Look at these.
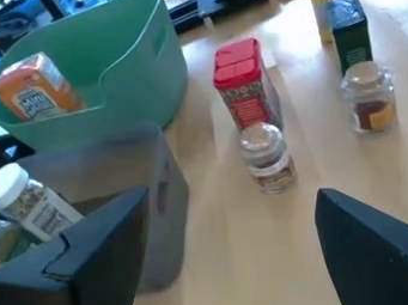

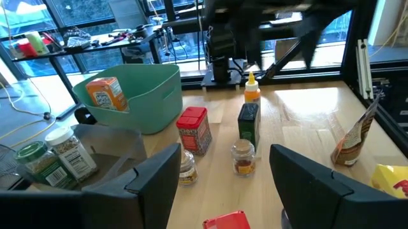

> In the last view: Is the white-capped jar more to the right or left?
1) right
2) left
2
